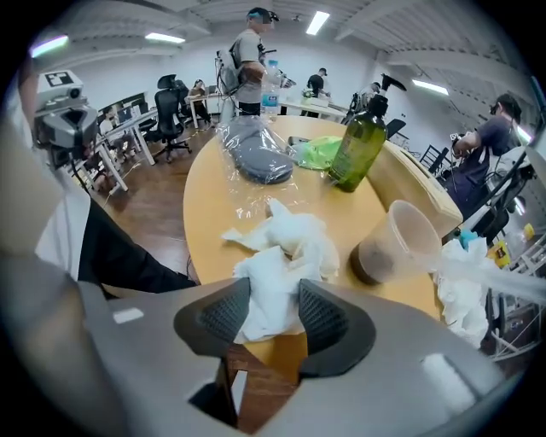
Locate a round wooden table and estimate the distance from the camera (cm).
(213, 196), 17.5 cm

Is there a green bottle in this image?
Yep.

